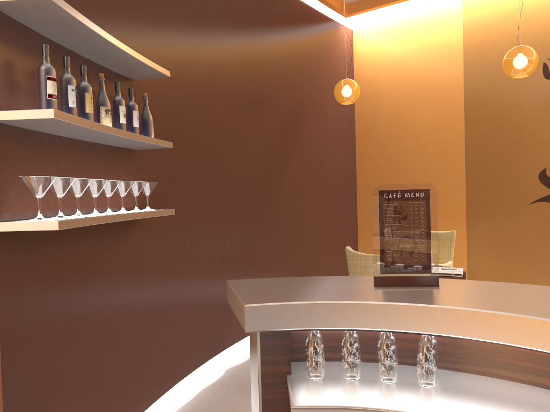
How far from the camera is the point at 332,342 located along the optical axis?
6.16 ft

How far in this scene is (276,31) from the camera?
17.2ft

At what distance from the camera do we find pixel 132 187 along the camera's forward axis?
9.08 ft

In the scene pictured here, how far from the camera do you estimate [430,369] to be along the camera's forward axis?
158cm

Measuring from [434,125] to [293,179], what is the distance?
6.90ft

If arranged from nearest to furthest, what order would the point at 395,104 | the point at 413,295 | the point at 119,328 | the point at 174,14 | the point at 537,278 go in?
the point at 413,295 → the point at 119,328 → the point at 174,14 → the point at 537,278 → the point at 395,104

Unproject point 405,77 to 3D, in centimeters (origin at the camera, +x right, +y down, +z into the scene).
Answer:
(175, -172, 639)

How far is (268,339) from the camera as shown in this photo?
1.75m

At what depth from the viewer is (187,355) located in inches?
145

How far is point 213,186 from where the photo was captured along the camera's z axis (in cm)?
413

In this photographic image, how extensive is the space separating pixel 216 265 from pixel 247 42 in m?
2.23

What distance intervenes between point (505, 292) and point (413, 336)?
37 centimetres

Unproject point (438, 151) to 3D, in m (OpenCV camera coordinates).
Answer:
(2.11, -0.71, 6.17)

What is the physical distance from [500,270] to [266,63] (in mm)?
3707

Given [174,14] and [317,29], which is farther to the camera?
[317,29]

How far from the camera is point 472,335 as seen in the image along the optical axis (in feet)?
5.04

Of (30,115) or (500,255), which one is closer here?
(30,115)

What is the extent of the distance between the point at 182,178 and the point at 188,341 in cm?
127

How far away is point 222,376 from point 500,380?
8.82ft

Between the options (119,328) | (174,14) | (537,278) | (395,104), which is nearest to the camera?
(119,328)

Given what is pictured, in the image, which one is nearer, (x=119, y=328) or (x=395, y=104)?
(x=119, y=328)

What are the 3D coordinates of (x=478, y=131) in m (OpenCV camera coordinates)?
(2.50, -0.91, 5.86)

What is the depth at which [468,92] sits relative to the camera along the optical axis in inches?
233
